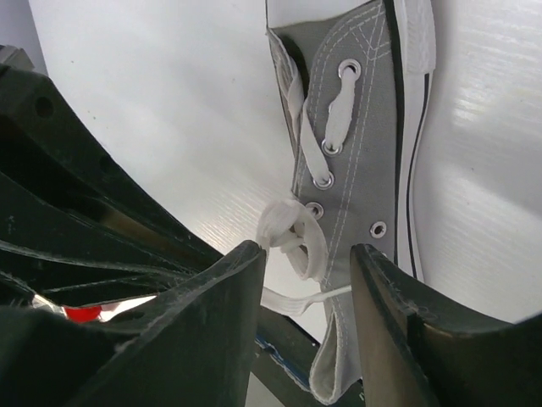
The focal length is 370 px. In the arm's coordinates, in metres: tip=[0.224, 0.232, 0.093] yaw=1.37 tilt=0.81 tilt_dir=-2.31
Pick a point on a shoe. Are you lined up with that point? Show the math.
Shoe: at (351, 47)
Going straight down, the gripper lands at: (351, 218)
Error right in the image ≈ -0.013 m
Error up in the image ≈ 0.072 m
Image right, in the arm's axes = (cos(yaw), sin(yaw)) = (cos(1.37), sin(1.37)) = (0.199, 0.980)
Image up, in the arm's axes = (-sin(yaw), cos(yaw)) = (-0.980, 0.199)
Move = error right * image right + error up * image up = -0.013 * (0.199, 0.980) + 0.072 * (-0.980, 0.199) = (-0.073, 0.002) m
Goal = tip + move = (0.224, 0.232) + (-0.073, 0.002) = (0.151, 0.234) m
Length of the move = sqrt((-0.073)^2 + 0.002^2) = 0.073 m
Lined up (within 0.02 m)? 0.073 >= 0.02, so no
